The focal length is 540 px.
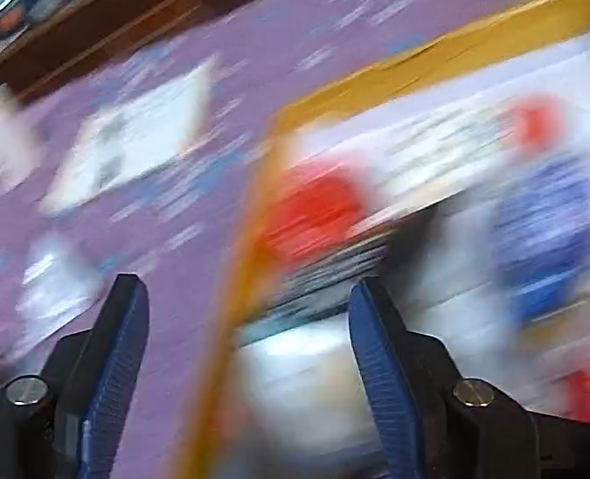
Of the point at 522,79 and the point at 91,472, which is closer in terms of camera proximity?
the point at 91,472

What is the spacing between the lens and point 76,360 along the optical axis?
0.089m

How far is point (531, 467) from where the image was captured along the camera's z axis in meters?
0.066

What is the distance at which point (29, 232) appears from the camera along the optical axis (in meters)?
0.499

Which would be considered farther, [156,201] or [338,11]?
[338,11]

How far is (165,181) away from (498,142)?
293mm

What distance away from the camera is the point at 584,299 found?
154 millimetres

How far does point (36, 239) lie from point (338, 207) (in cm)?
34.1

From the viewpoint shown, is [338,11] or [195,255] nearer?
[195,255]

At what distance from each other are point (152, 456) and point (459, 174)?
0.206 metres

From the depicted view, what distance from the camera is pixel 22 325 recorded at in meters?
0.382

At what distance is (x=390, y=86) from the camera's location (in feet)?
1.094

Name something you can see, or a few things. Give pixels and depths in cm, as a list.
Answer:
- red bag (323, 209): 27.6 cm
- blue-patterned bag (551, 235): 16.5 cm

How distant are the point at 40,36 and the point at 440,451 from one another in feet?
4.407

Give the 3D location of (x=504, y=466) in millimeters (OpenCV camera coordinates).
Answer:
(29, 33, 67)

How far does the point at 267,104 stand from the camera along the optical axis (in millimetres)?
470

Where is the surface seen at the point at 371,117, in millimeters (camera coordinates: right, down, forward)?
(49, -77, 334)

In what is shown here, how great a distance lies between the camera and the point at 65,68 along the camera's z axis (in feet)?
3.933
